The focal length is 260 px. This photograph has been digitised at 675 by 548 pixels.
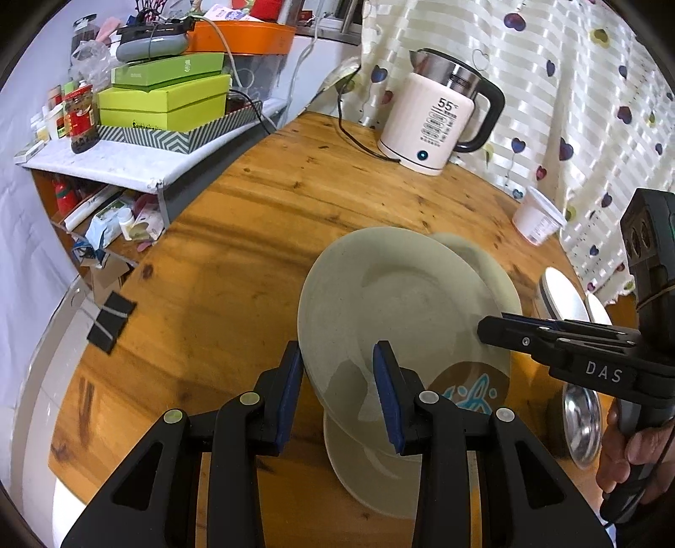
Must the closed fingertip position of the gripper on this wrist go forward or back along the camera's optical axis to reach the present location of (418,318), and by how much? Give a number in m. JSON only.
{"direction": "forward", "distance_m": 0.023}

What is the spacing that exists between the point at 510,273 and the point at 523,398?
7.65 inches

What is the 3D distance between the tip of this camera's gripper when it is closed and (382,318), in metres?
0.034

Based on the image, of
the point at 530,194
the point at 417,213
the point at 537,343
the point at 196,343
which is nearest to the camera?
the point at 537,343

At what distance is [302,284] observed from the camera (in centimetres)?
22.0

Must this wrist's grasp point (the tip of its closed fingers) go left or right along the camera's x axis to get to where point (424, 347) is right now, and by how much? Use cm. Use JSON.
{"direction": "right", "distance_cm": 5.3}

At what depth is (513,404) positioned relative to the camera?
193 millimetres

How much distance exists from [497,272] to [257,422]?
0.319 meters

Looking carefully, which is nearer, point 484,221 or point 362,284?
point 362,284

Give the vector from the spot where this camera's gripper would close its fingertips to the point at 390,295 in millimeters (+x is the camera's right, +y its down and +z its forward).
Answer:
(33, -27, 24)

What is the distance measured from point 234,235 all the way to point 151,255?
0.278 ft

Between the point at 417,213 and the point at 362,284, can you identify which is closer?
the point at 362,284

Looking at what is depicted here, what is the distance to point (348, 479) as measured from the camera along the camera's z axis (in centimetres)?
12.3

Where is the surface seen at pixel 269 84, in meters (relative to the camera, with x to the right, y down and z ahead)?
(-0.168, -0.503, 0.502)

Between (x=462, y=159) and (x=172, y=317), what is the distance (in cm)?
67.8

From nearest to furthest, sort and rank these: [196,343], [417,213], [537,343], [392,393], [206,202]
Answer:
[392,393] → [537,343] → [196,343] → [206,202] → [417,213]

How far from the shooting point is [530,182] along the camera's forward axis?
0.564 m

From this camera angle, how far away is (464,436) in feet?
0.190

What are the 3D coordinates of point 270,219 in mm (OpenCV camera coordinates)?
(-67, -65, 258)

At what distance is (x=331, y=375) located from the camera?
0.112m

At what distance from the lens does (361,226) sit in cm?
28.8

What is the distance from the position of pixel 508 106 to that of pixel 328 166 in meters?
0.537

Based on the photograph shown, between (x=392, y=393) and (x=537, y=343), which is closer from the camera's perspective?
(x=392, y=393)

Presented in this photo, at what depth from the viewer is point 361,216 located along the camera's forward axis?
30.0 cm

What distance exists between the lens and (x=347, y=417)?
0.334ft

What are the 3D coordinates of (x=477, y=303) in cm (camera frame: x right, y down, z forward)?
(10.3, 1.5, 16.6)

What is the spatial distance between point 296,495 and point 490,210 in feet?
1.784
